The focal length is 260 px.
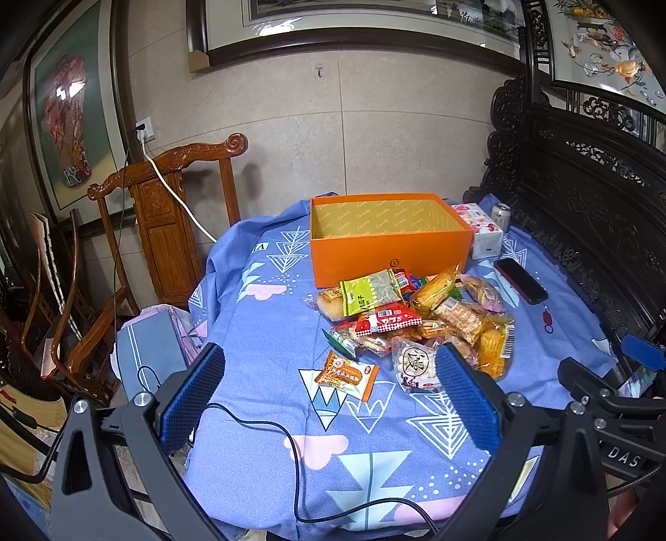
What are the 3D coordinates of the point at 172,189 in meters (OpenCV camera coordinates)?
(-0.459, -0.249, 0.621)

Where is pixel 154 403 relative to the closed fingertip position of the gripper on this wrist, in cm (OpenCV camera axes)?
(-5.6, 0.7, -7.0)

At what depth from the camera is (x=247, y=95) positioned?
585mm

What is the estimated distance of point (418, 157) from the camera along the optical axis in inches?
27.71

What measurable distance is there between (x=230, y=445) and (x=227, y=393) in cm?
8.8

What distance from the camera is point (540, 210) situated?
54.6cm

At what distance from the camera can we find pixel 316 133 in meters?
0.668

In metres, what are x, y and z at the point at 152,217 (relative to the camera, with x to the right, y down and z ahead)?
(-0.560, -0.180, 0.657)

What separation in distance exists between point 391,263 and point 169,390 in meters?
0.465

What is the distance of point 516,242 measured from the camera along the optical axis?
59.4 cm

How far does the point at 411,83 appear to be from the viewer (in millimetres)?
558

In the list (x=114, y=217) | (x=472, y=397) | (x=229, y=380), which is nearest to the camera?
(x=472, y=397)

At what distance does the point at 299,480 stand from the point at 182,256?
0.707m

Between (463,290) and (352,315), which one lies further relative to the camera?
(463,290)

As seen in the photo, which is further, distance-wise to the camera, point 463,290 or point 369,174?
point 369,174

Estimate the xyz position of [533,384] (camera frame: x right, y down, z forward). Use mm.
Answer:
(334, 181, 292)

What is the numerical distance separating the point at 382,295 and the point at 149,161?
0.738m

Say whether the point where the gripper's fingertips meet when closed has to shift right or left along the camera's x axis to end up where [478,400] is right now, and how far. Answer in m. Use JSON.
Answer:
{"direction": "right", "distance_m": 0.051}

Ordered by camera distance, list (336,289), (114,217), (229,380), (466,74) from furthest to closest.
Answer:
(114,217), (466,74), (336,289), (229,380)

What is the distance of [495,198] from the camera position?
65.3 cm

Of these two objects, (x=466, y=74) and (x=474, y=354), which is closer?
(x=474, y=354)

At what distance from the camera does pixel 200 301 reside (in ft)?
2.324

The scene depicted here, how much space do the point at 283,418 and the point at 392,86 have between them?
815 mm

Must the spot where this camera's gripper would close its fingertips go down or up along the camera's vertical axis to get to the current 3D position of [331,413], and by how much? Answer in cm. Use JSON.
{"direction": "down", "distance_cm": 15.8}

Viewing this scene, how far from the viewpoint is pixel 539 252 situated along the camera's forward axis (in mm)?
524

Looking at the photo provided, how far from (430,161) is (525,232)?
1.219 feet

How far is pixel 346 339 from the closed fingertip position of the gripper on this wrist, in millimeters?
255
